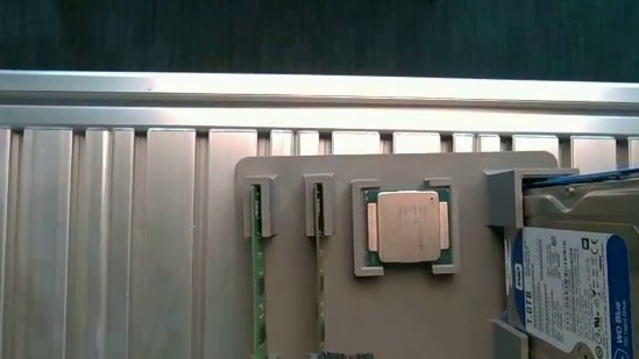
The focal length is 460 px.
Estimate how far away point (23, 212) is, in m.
0.29
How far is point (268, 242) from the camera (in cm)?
28.8
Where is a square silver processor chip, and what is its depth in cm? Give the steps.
Pixel: (406, 213)
Edges: (409, 191), (409, 261)
Apparent span = 261 - 191 = 70 px
True span ≈ 4.3 cm
Distance from the camera = focal length · true span / apparent span = 460 · 4.3 / 70 = 28.3 cm
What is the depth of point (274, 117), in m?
0.30
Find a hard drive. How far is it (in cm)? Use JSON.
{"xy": [603, 288], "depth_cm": 19.0}
